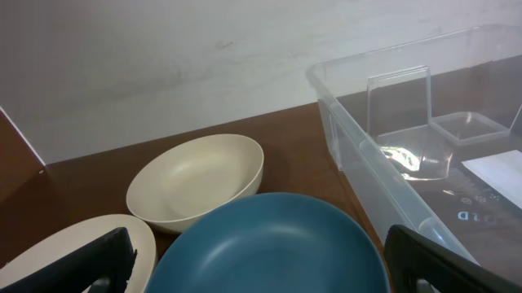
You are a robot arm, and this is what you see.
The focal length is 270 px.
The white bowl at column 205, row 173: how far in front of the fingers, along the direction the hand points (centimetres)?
31.4
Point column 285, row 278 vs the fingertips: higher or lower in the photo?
Lower.
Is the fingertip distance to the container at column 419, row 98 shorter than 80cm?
Yes.
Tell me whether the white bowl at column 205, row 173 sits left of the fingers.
Yes.
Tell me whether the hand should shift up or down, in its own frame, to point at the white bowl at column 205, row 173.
down
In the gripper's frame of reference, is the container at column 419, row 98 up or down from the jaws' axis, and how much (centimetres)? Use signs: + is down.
4.0
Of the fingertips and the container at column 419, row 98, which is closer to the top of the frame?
The container at column 419, row 98.
